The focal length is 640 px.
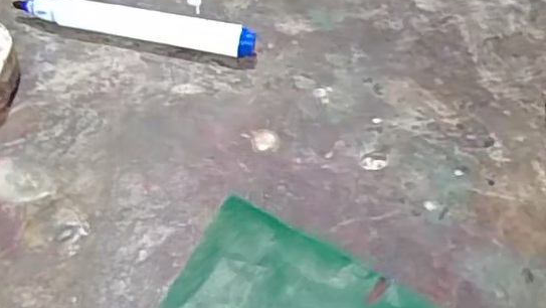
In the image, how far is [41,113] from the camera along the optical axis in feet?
1.024

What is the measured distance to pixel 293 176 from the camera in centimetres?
30.1

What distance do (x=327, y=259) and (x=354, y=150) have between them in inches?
5.62

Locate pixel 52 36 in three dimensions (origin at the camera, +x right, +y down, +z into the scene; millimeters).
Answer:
(-121, -64, 347)

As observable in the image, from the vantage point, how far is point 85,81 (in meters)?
0.328

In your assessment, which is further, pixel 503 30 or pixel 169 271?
pixel 503 30

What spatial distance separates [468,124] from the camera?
0.333 metres

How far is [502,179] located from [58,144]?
213mm

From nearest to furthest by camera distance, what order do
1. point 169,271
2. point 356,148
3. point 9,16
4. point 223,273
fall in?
point 223,273 → point 169,271 → point 356,148 → point 9,16

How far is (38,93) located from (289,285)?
0.201m

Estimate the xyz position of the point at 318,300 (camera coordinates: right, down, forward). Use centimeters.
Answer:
(1.2, 4.0, 17.4)

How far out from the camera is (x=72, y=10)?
1.135ft

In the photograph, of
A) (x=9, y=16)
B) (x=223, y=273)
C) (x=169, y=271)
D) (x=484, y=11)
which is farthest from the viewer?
(x=484, y=11)

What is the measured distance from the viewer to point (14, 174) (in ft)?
0.940

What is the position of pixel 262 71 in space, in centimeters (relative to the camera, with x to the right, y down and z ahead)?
(-0.5, -4.4, 34.4)

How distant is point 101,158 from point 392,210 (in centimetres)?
13.8

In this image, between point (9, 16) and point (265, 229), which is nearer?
point (265, 229)

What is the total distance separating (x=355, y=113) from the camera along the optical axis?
330 millimetres

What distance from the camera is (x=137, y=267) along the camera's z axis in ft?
0.864

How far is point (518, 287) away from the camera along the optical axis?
275 mm

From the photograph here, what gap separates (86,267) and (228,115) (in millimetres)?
105

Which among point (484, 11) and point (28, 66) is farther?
point (484, 11)
